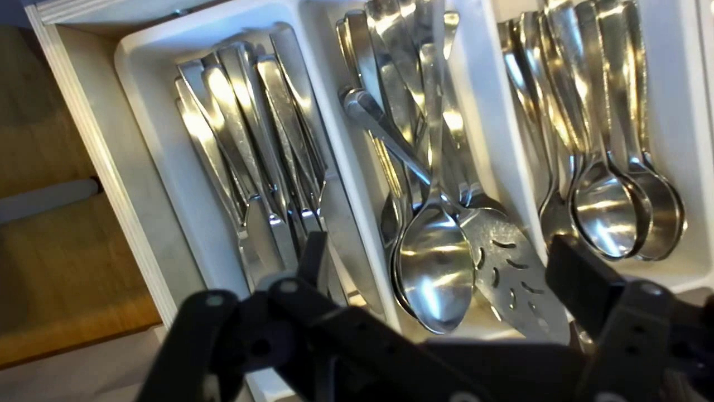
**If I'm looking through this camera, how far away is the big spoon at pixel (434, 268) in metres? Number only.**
0.300

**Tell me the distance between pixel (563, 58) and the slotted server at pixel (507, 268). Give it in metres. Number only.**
0.156

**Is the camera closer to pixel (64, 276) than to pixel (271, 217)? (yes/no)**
no

